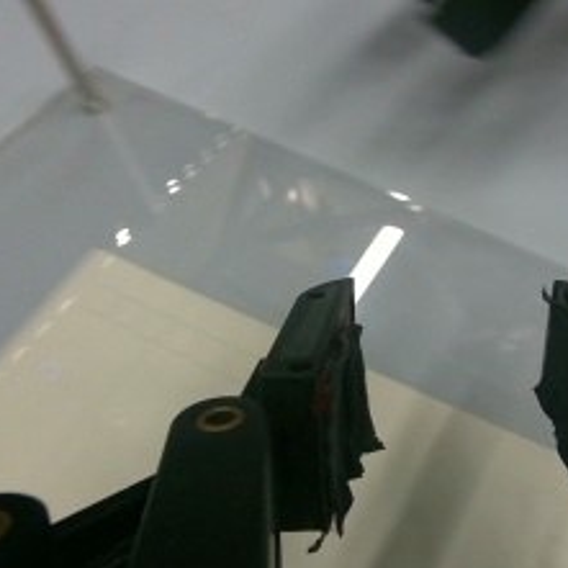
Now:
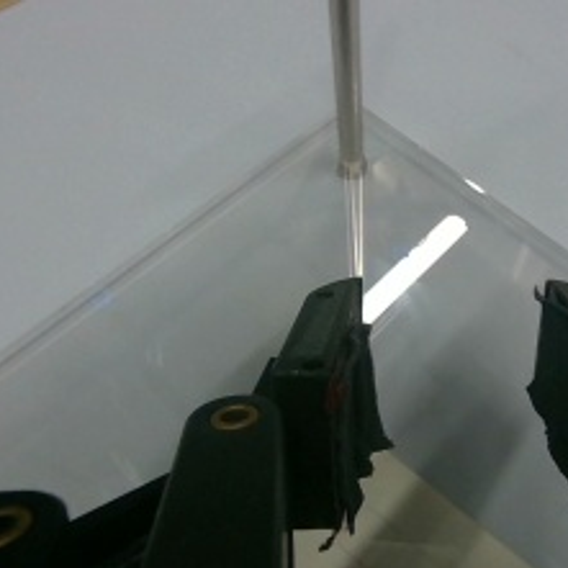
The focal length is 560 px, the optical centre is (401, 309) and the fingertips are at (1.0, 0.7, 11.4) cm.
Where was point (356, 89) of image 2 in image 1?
[76, 49]
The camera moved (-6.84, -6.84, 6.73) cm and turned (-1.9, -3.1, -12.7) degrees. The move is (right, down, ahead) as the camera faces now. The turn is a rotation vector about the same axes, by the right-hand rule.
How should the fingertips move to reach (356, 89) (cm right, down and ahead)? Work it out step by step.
In image 1: (76, 49)
Lens distortion: small
Without the rotation = (76, 49) rotated by (1.9, 3.1, 12.7) degrees = (175, -28)
Disparity in x = 175 - 356 = -181 px
Pixels from centre = 175 - 401 = -226 px
Depth = (focal length · move right - pixels from centre · move ahead) / disparity = (560 · (-6.84) - (-226) · 6.73) / (-181) = (-3830.4 - (-1520.98)) / (-181) = -2309.42 / (-181) = 12.8 cm
Right of the camera = (x - centre x) · depth / focal length = (356 - 401) · 12.8 / 560 = -1.0 cm
Down from the camera = (y - centre y) · depth / focal length = (89 - 309) · 12.8 / 560 = -5.0 cm
From the fingertips = (right, down, depth) - fingertips = (-1.0, -5.0, 12.8) - (1.0, 0.7, 11.4) = (-2.0, -5.7, 1.4) cm
Would closing now pinch that exact spot? no
